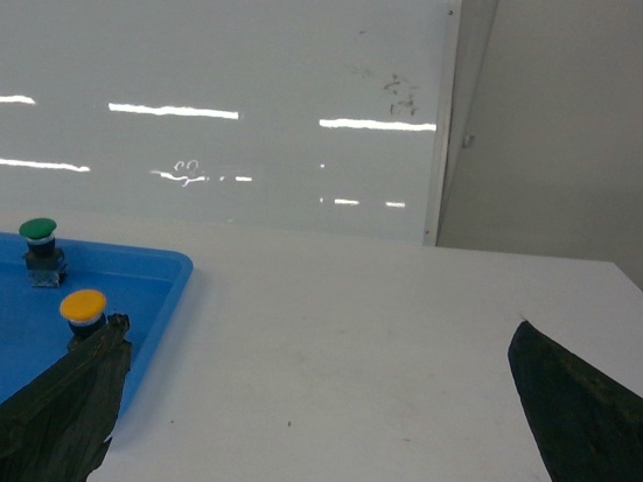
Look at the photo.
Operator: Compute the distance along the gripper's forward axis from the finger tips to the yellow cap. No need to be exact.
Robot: 24 cm
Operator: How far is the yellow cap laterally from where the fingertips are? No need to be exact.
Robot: left: 18 cm
